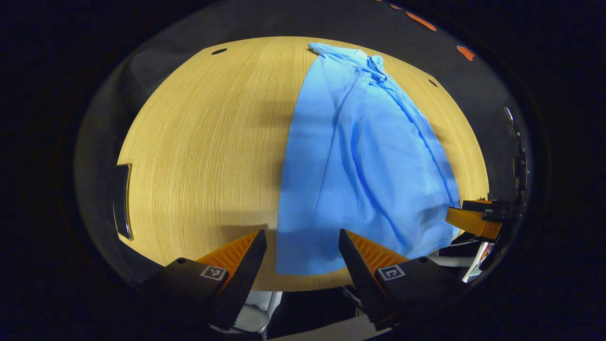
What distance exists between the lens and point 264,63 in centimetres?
24.4

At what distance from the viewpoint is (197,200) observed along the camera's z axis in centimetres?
15.6

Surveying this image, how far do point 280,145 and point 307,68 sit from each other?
0.714 feet

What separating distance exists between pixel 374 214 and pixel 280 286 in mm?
160

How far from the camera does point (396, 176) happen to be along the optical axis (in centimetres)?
17.8

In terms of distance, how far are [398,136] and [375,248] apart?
7.60 inches

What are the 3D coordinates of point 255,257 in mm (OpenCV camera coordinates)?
(-42, 84, 111)

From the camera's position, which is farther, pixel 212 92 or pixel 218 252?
pixel 212 92

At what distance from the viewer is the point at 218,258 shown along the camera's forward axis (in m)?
0.085

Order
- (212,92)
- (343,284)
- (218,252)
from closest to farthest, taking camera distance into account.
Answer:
(218,252) < (343,284) < (212,92)

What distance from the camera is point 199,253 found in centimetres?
13.7

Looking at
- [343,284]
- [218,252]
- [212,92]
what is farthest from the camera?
[212,92]

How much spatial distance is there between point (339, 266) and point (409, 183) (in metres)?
0.159

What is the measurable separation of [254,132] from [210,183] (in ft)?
0.315

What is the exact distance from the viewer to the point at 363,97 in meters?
0.220

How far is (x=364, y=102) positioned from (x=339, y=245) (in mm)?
245

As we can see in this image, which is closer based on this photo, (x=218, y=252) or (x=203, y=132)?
(x=218, y=252)

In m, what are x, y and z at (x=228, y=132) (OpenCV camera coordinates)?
(-0.104, -0.065, 0.185)

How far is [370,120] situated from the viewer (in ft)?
0.669

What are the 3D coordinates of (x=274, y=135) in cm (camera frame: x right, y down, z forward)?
(-3.8, -5.8, 19.0)

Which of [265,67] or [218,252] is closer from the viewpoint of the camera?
[218,252]

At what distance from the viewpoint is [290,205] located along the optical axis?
0.544ft

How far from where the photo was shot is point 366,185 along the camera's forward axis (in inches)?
6.86
